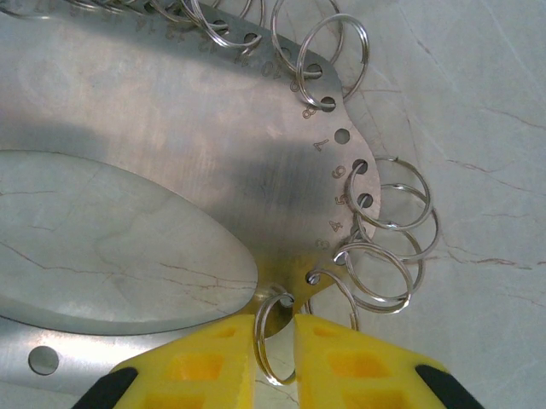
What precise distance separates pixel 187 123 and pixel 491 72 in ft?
0.286

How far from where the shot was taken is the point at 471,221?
0.097 meters

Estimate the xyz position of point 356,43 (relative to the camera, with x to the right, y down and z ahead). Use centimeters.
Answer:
(2.4, -4.5, 9.3)

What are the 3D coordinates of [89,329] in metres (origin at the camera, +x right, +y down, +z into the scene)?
(-0.055, 0.038, 0.102)

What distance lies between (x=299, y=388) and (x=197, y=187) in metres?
0.062

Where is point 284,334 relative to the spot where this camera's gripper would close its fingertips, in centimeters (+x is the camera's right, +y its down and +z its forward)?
(0.3, 0.4, 0.8)

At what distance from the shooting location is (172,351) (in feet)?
0.233

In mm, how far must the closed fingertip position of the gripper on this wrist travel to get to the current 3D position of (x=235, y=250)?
26

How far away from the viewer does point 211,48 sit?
3.67 inches

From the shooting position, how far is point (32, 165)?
0.321ft

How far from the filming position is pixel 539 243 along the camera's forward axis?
97 millimetres

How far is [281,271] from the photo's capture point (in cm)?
9.9

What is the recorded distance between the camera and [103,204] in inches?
3.88

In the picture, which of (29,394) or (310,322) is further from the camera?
(29,394)

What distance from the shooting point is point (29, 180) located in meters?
0.098

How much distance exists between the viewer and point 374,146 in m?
0.096

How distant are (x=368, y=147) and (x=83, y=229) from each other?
87 mm

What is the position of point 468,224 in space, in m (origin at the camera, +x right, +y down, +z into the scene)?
(0.058, 0.006, 0.097)

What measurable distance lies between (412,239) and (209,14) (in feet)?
0.282

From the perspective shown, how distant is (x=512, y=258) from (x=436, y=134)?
1.71 inches

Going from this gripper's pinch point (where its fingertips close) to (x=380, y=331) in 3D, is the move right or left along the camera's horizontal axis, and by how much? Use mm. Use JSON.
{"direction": "right", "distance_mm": 32}

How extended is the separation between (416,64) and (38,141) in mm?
111

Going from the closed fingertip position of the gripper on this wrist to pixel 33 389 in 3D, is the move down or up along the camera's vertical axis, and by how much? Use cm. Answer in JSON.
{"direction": "down", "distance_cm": 2.3}
